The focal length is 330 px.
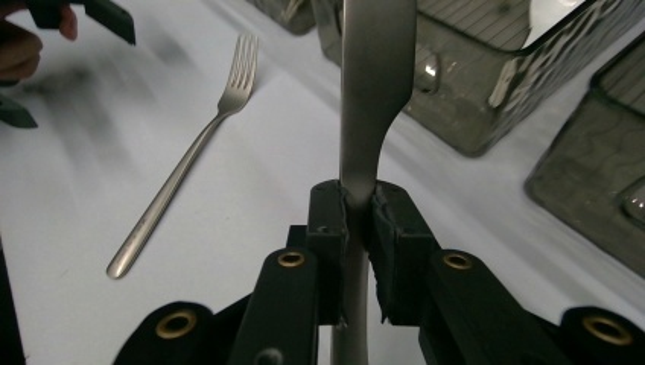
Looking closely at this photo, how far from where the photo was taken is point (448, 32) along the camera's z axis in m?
0.15

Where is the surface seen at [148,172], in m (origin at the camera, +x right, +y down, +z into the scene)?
(-0.124, -0.007, 0.235)

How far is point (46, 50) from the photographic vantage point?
34.1 centimetres

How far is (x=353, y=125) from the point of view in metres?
0.09

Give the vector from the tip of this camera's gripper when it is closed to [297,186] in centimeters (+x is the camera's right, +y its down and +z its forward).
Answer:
(-2.4, -0.4, 9.3)

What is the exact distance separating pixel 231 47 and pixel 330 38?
0.10 m

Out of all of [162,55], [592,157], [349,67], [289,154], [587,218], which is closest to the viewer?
[349,67]

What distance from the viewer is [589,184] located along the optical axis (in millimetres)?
143

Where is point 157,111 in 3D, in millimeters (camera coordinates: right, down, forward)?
(-133, -57, 266)

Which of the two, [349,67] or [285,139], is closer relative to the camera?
[349,67]

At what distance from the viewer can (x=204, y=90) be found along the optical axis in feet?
0.88

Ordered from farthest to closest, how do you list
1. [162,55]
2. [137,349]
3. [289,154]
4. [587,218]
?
[162,55]
[289,154]
[587,218]
[137,349]

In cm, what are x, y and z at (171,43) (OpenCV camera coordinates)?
(-14.3, -13.2, 31.1)

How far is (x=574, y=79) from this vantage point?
0.21 meters

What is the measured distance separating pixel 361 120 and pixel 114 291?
0.19 m

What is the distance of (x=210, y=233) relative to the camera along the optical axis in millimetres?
200

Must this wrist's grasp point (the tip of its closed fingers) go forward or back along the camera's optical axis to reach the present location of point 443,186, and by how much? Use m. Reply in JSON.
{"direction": "forward", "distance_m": 0.077}

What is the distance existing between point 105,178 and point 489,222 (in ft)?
0.84

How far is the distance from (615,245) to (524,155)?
0.06m

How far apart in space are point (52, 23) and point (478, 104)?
290mm

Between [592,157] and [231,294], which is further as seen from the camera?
[231,294]

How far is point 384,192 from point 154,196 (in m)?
0.18

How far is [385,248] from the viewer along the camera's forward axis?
79 millimetres

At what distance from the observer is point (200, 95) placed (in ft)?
0.88

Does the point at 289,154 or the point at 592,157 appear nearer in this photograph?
the point at 592,157

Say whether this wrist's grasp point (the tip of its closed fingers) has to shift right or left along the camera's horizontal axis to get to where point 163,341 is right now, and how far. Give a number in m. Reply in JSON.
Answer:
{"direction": "left", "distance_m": 0.034}

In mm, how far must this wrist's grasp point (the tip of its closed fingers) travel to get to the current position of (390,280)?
41
